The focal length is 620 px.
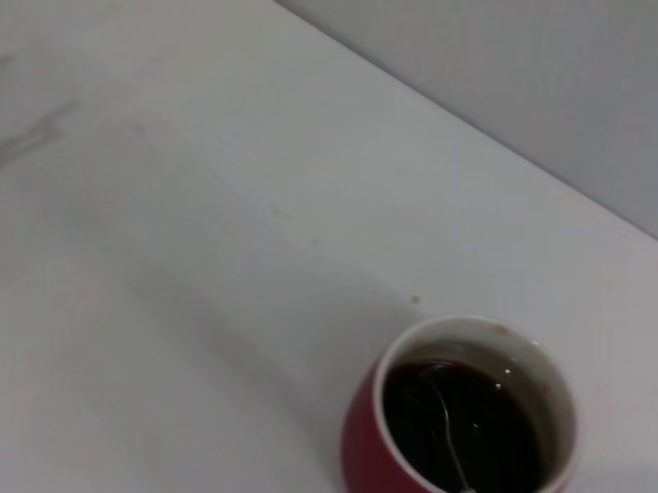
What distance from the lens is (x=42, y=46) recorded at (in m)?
0.461

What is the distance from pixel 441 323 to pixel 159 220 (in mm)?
193

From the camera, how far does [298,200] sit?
399 millimetres

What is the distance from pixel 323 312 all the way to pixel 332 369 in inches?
1.37

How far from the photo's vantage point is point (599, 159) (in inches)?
15.62

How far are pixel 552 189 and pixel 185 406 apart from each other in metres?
0.277

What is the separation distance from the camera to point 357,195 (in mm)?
407

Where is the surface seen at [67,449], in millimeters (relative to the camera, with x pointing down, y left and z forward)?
(96, 127, 298)

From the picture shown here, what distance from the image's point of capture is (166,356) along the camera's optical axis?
0.330 m

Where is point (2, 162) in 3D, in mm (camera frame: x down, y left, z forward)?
(-54, 209, 395)

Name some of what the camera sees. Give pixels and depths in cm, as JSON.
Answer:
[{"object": "spoon", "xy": [457, 459], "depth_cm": 30.3}]

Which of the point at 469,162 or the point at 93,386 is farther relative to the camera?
the point at 469,162

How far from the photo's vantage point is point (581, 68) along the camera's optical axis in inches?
14.27

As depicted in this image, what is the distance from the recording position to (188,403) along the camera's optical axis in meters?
0.317

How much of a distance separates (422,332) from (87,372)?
0.173 meters

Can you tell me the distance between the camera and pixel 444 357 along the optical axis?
1.011 feet

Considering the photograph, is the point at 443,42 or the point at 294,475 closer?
the point at 294,475
